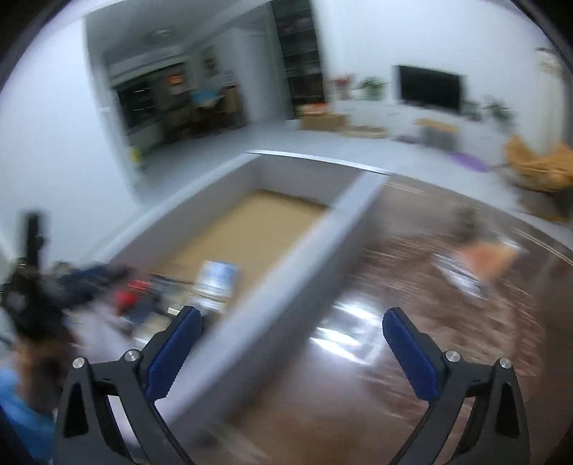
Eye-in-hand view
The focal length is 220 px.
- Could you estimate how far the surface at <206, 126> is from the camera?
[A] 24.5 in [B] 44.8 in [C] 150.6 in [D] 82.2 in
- C
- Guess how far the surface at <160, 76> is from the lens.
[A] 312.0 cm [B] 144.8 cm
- A
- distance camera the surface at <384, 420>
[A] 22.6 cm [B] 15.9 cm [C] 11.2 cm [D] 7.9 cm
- B
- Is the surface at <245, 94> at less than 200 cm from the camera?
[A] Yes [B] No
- B
